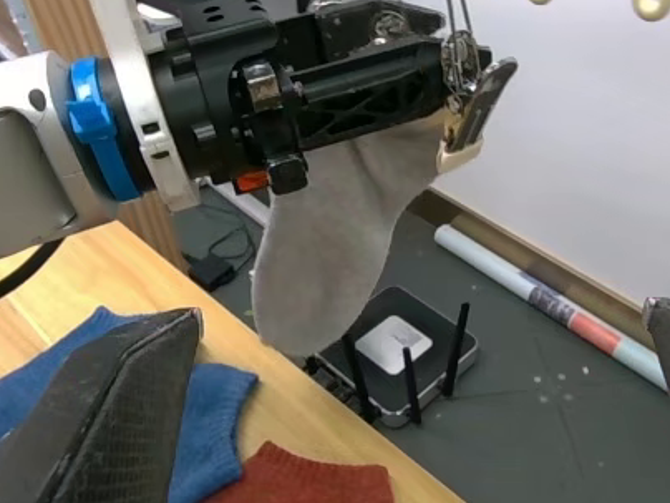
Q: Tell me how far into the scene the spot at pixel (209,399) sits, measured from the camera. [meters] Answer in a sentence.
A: Looking through the camera, the spot at pixel (209,399) is about 0.376 m away.
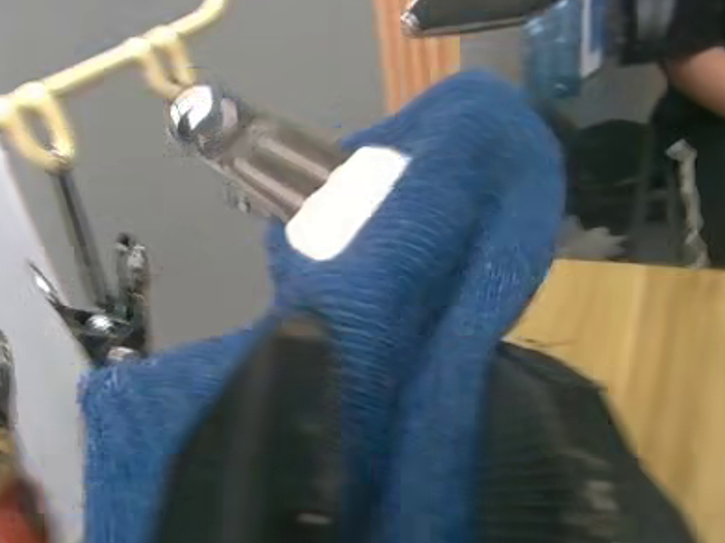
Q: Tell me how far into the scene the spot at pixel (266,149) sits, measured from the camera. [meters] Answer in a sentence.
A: Looking through the camera, the spot at pixel (266,149) is about 0.127 m away.
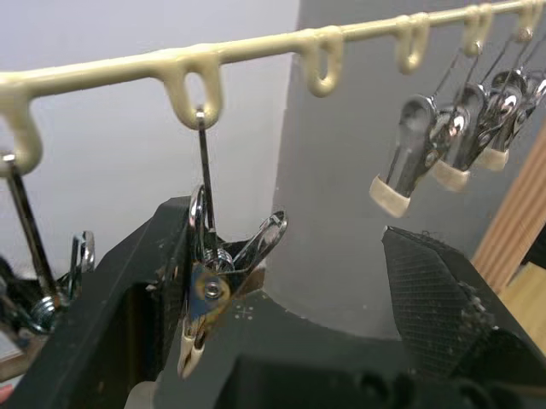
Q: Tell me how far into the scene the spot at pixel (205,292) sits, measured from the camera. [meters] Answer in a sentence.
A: Looking through the camera, the spot at pixel (205,292) is about 0.091 m away.
